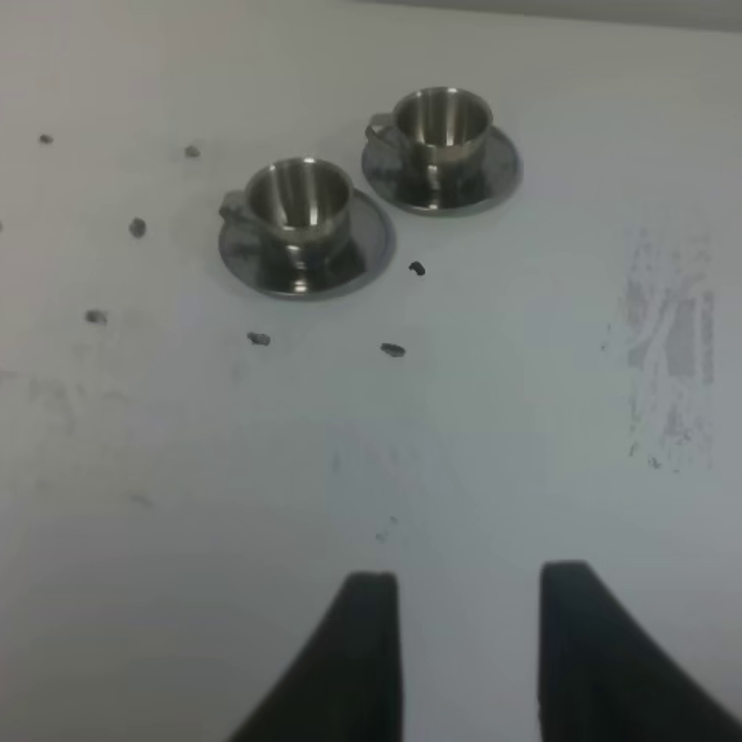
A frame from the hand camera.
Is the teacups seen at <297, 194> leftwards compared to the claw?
yes
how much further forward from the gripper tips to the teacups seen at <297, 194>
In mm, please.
about 420mm
